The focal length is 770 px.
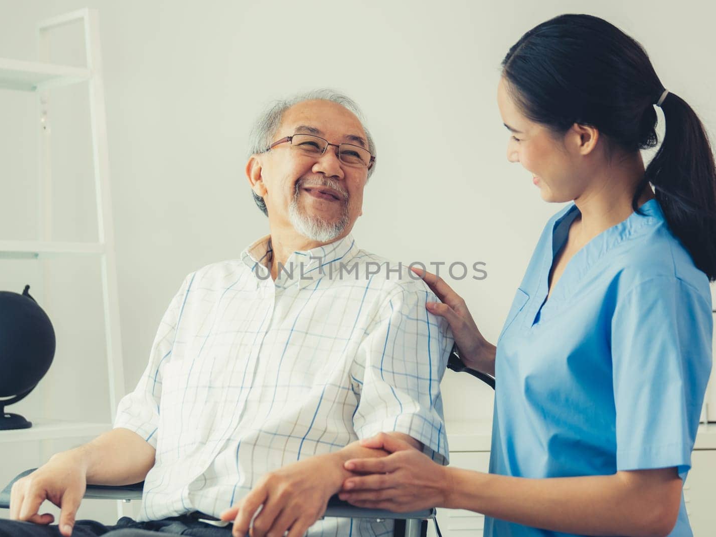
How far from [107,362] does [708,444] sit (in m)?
1.81

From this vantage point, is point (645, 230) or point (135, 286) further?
point (135, 286)

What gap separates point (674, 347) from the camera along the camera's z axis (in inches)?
42.2

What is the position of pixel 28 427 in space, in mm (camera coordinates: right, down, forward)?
(-873, 421, 2042)

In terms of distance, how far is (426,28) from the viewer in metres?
2.54

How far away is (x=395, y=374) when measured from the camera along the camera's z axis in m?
1.39

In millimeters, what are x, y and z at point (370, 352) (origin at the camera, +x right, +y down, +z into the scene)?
(22, 152, 1395)

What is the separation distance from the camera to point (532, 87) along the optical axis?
1230mm

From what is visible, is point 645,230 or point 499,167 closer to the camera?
point 645,230

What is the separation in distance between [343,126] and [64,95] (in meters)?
1.24

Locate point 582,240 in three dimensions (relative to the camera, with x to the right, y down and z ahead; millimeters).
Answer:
(403, -50, 1366)

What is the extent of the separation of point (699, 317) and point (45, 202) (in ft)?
6.21

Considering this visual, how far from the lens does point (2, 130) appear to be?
7.90 feet

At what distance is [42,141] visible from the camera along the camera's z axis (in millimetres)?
2333

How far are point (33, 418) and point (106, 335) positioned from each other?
332mm

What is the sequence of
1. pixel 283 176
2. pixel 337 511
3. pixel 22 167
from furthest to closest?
pixel 22 167 > pixel 283 176 > pixel 337 511

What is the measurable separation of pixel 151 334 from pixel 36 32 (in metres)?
1.03

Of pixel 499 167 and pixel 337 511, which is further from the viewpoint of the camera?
pixel 499 167

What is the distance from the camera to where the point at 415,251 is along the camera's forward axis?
8.28 ft

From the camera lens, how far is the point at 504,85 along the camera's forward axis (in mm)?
1298

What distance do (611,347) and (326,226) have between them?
0.69m

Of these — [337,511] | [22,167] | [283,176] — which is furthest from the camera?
[22,167]

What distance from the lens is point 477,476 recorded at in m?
1.18
